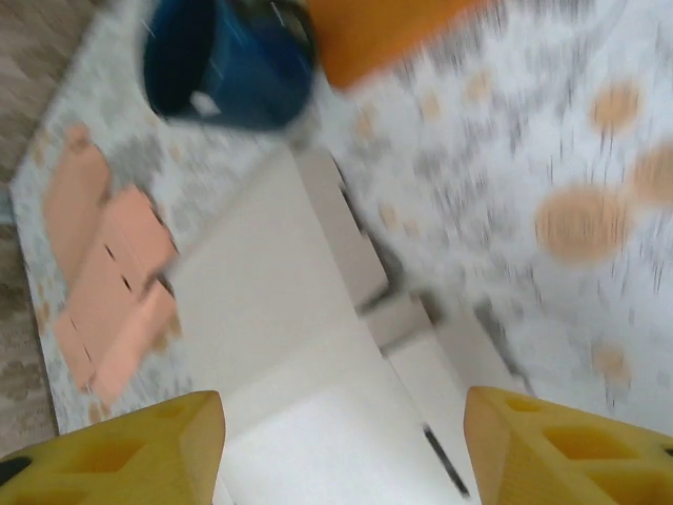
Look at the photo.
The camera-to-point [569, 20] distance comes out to 0.197 m.
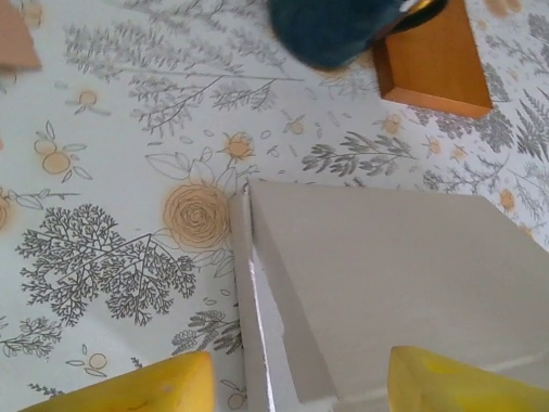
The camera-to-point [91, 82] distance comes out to 0.244 m.
